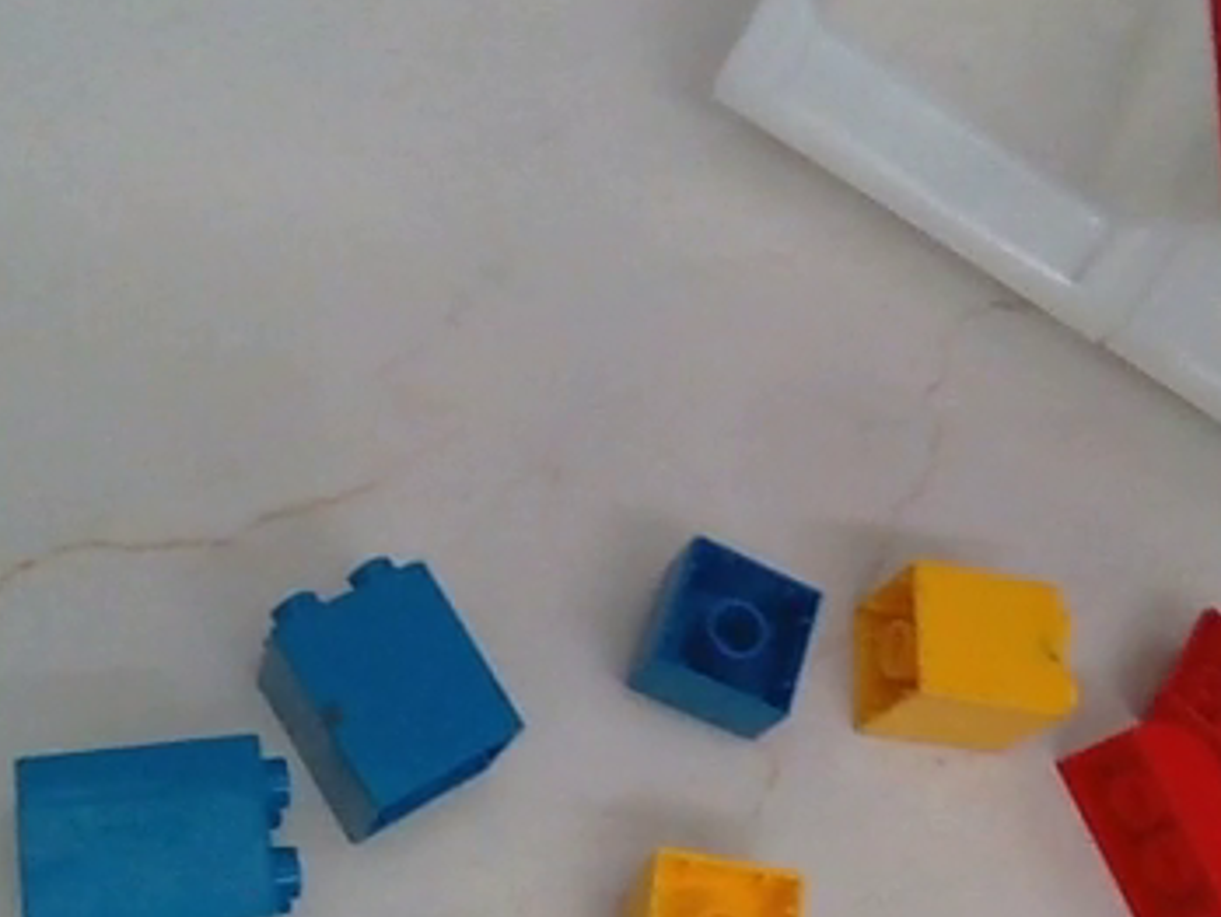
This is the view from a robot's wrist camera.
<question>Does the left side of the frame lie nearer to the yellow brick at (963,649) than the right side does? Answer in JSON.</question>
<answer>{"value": "no"}</answer>
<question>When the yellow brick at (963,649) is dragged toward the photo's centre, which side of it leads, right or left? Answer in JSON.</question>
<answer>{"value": "left"}</answer>
